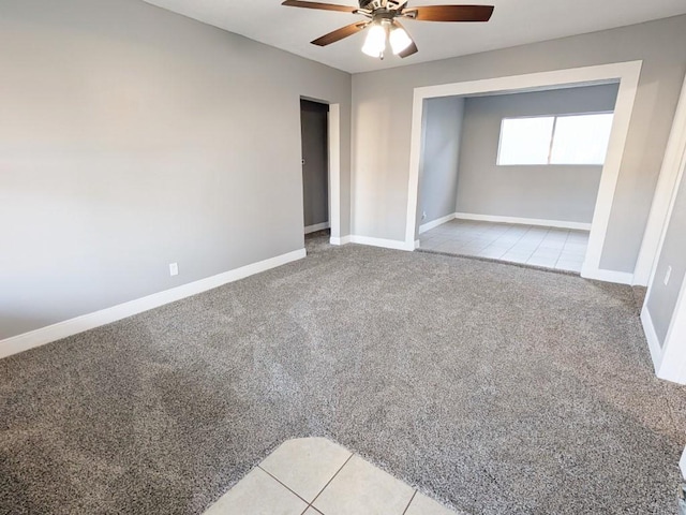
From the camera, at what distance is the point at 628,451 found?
1.45m

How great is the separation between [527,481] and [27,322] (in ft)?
10.2

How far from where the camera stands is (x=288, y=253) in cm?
421

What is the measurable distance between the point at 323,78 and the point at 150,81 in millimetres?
2243

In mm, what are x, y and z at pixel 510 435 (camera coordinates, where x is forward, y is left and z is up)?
(1546, -793, -839)

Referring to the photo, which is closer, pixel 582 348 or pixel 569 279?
pixel 582 348

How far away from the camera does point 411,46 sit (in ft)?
7.75

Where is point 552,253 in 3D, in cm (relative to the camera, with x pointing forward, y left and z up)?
(452, -289, 5)

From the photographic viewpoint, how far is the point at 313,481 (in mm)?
1340

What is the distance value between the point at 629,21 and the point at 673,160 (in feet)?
4.24

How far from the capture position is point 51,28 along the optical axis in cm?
211

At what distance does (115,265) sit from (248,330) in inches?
47.9

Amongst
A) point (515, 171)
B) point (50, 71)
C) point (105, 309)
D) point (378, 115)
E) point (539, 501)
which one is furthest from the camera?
point (515, 171)

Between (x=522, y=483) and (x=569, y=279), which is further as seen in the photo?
(x=569, y=279)

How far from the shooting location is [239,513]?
121 centimetres

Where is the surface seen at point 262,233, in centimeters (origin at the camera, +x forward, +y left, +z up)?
(382, 95, 28)

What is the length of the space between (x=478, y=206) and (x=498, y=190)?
51 centimetres

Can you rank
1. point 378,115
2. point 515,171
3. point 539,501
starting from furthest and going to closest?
point 515,171 → point 378,115 → point 539,501

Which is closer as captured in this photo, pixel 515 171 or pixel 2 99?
pixel 2 99

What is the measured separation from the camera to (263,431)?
157cm

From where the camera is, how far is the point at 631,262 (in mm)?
3385

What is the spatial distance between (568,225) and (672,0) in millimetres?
4305

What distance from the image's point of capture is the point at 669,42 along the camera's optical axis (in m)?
2.88
